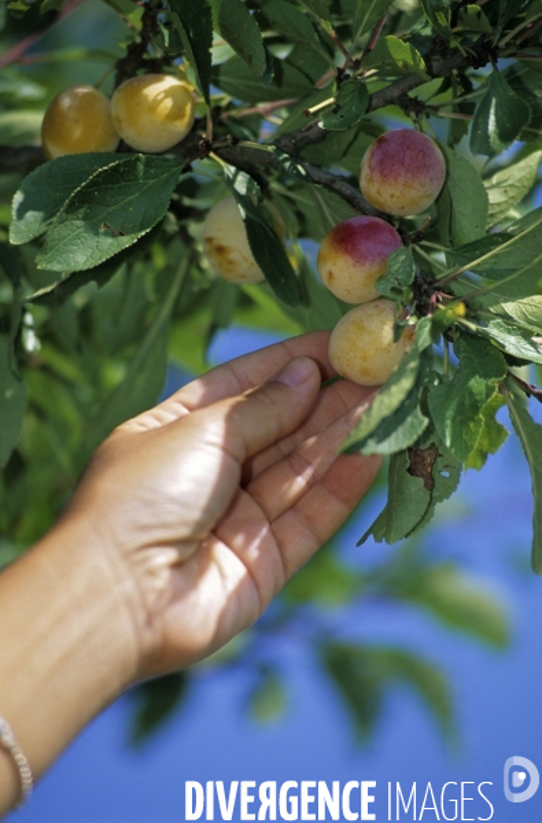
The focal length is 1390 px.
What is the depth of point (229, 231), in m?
0.654
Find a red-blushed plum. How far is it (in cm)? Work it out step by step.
Location: (356, 257)
Edges: (335, 295), (378, 217)
Size in pixels = √((378 - 335)² + (295 - 217)²) = 89 px
Physical size ≈ 3.7 cm
Depth = focal length · physical size / size in pixels = 1390 · 3.7 / 89 = 57.8 cm
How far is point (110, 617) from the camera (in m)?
0.604
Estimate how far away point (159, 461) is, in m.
0.616
